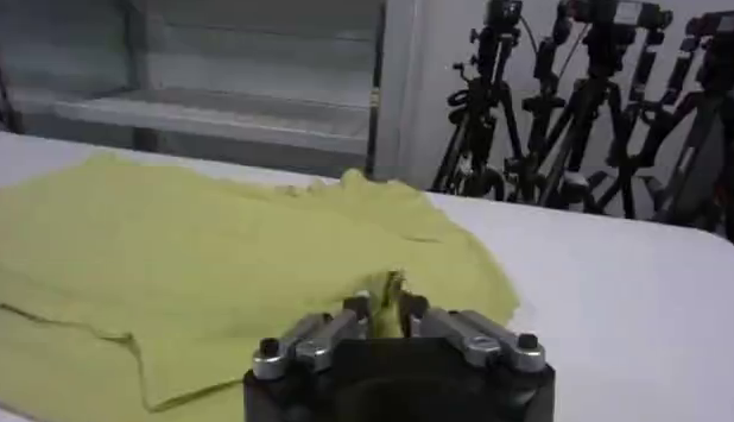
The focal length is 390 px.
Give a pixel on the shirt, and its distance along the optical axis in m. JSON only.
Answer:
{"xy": [195, 281], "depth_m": 0.299}

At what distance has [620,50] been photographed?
90.5 centimetres

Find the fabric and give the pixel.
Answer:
[390, 293]

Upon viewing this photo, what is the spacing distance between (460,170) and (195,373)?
0.881 metres

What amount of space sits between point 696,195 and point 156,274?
1.132 meters

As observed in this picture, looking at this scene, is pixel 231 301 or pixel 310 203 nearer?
pixel 231 301

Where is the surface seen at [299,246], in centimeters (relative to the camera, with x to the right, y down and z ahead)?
(-6.0, 3.2, 35.5)

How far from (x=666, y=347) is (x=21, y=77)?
55.54 inches

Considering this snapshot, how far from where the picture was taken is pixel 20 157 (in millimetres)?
513

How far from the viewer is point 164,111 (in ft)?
3.658

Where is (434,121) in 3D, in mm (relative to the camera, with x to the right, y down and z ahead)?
(233, -308, 1367)

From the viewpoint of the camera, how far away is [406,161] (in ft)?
4.661

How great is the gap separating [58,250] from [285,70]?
1.091 m

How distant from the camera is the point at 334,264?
0.332 meters

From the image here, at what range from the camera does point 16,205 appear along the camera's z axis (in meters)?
0.394

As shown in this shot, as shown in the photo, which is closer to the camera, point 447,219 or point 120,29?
point 447,219

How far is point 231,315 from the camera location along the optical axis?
10.52 inches

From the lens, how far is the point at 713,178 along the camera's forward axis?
0.924 m

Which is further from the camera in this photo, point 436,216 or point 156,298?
point 436,216
